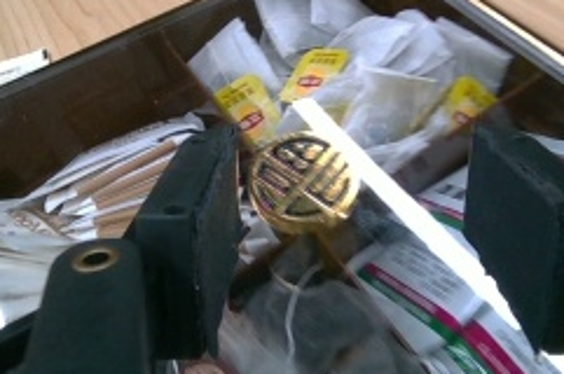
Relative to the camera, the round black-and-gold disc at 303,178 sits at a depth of 15.1 centimeters.
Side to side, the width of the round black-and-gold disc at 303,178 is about 3.0 centimeters.
